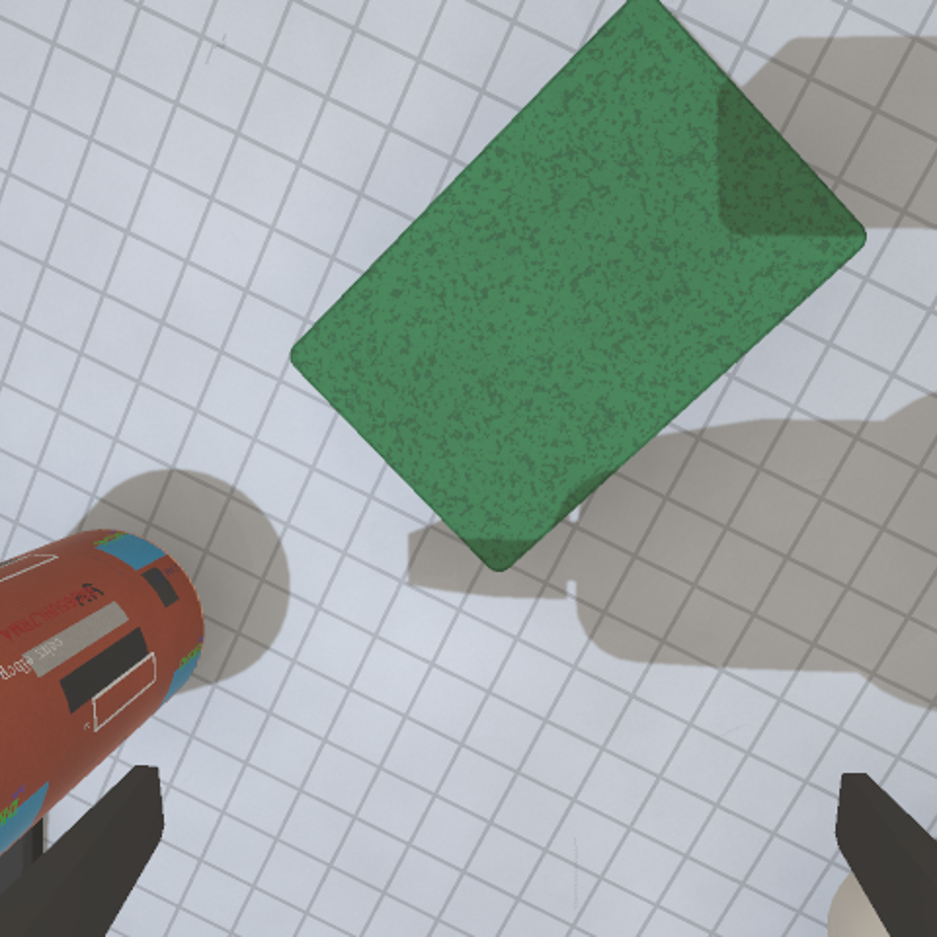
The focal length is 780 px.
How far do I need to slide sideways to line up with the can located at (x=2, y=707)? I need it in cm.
8.8 left
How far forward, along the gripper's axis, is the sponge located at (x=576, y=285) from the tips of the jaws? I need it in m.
0.073
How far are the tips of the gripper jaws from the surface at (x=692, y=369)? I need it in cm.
10.0
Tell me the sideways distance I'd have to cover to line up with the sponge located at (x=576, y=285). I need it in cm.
1.7 right
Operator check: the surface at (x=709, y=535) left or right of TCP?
right
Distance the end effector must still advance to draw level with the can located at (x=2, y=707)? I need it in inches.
0.9
